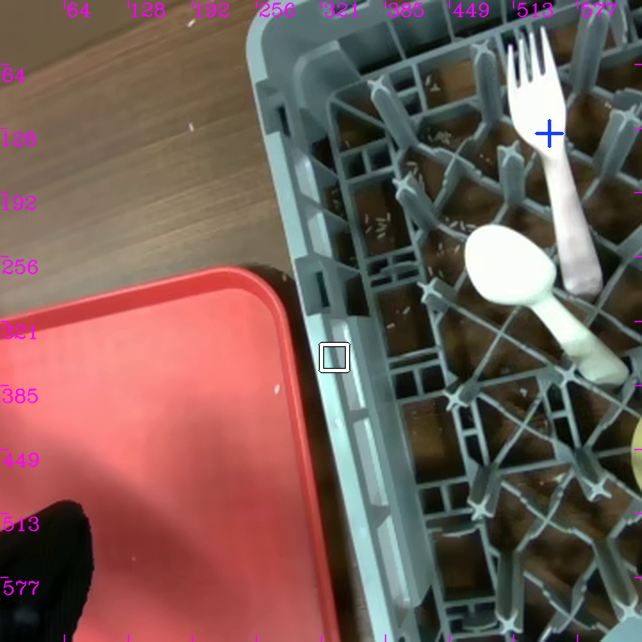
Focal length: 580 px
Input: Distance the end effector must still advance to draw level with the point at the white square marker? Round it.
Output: around 7 inches
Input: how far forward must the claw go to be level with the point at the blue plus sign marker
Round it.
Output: around 9 inches
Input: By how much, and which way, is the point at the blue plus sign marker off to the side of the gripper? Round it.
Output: right 3 inches
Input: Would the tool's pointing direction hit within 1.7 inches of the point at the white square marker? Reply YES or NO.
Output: NO
